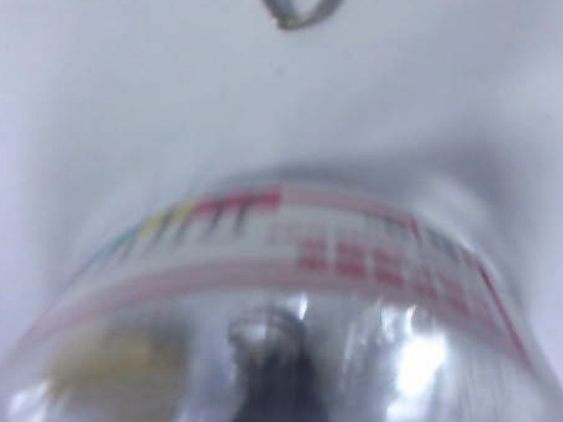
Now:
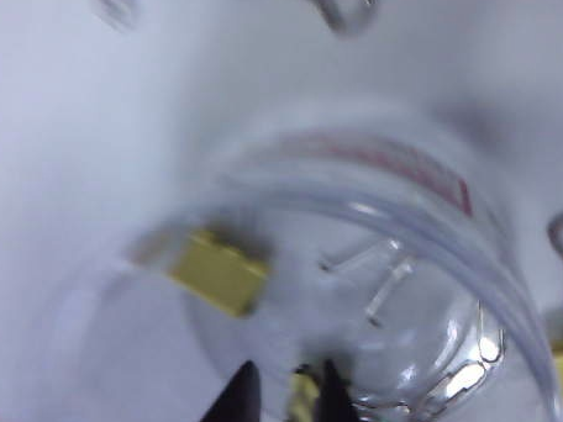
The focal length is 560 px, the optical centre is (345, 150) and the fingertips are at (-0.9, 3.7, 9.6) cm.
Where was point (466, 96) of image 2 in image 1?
[475, 129]
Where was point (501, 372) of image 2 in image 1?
out of view
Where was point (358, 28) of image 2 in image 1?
[315, 23]
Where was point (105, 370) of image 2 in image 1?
out of view
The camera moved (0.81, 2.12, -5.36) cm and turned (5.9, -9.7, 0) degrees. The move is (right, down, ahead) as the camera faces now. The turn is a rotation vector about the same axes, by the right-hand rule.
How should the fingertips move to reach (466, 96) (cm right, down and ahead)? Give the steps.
In image 1: (475, 129)
Lens distortion: small
With the camera's turn undone = (475, 129) rotated by (-5.9, 9.7, 0) degrees = (580, 187)
Parallax in x = 580 - 466 = 114 px
Pixels from centre = 580 - 345 = 235 px
Depth = (focal length * move right - pixels from centre * move ahead) / parallax = (560 * 0.81 - 235 * (-5.36)) / 114 = (453.6 - (-1259.6)) / 114 = 1713.2 / 114 = 15.0 cm
Right of the camera = (x - centre x) * depth / focal length = (466 - 345) * 15.0 / 560 = 3.2 cm
Down from the camera = (y - centre y) * depth / focal length = (96 - 150) * 15.0 / 560 = -1.4 cm
From the fingertips = (right, down, depth) - fingertips = (3.2, -1.4, 15.0) - (-0.9, 3.7, 9.6) = (4.1, -5.1, 5.4) cm
Would the fingertips close on that exact spot? no
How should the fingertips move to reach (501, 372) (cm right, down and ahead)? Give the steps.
In image 1: out of view, so can't triangulate
Depth ≈ 16.2 cm
Right of the camera = (x - centre x) * depth / focal length = (501 - 345) * 16.2 / 560 = 4.5 cm
Down from the camera = (y - centre y) * depth / focal length = (372 - 150) * 16.2 / 560 = 6.4 cm
From the fingertips = (right, down, depth) - fingertips = (4.5, 6.4, 16.2) - (-0.9, 3.7, 9.6) = (5.4, 2.7, 6.6) cm
Would the fingertips close on that exact spot? no
